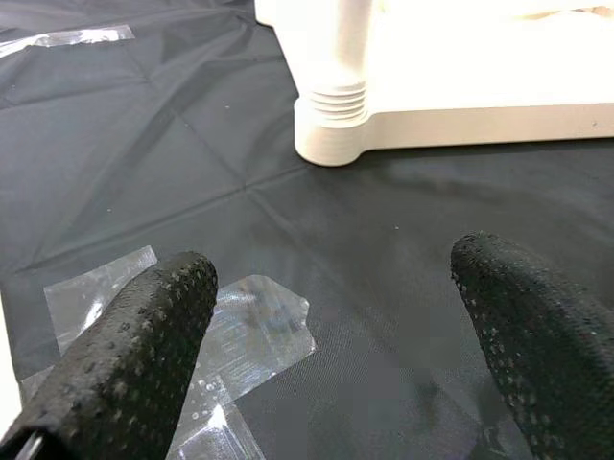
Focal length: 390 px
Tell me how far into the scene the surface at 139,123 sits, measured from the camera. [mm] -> 305 millimetres.
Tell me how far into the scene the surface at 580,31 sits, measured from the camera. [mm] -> 469 millimetres.
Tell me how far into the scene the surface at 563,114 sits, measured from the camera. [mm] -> 302 millimetres.
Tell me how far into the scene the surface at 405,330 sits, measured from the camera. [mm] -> 187 millimetres.
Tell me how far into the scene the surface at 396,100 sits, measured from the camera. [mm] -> 277 millimetres.
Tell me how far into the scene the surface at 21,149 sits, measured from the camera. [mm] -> 272 millimetres.
